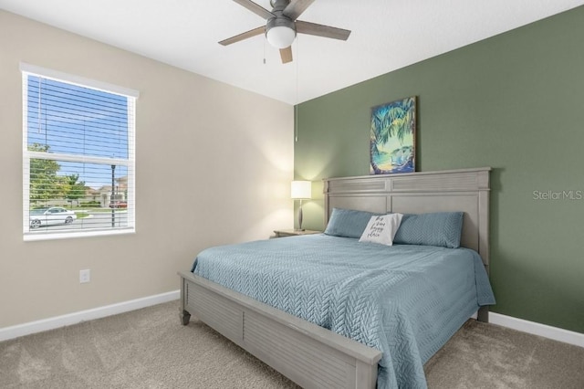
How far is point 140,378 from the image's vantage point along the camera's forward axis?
185cm

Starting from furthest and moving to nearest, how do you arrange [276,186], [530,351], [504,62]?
1. [276,186]
2. [504,62]
3. [530,351]

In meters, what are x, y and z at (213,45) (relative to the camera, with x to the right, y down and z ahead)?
(-0.74, -1.41, 2.88)

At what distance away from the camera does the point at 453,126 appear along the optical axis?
2967 mm

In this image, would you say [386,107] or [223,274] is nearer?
[223,274]

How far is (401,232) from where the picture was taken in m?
2.89

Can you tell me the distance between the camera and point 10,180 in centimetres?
239

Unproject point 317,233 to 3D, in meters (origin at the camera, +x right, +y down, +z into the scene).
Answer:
(0.32, 0.50, 3.93)

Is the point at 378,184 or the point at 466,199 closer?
the point at 466,199

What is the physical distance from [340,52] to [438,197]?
1729 millimetres

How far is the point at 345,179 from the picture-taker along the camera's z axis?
388 centimetres

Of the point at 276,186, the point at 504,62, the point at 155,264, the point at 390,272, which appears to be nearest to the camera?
the point at 390,272

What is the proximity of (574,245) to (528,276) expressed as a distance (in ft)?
1.32

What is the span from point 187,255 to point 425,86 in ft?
10.4

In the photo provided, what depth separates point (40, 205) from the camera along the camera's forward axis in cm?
257

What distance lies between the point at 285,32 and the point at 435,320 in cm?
200

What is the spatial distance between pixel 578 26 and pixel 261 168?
3.34m

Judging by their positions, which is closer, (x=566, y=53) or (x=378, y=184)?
(x=566, y=53)

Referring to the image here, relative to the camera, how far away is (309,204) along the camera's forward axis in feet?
14.6

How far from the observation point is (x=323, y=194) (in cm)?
420

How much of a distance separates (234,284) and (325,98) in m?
3.00

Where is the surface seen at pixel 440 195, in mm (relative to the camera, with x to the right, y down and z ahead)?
(1458, 13, 2988)

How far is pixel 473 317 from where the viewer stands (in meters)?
2.76
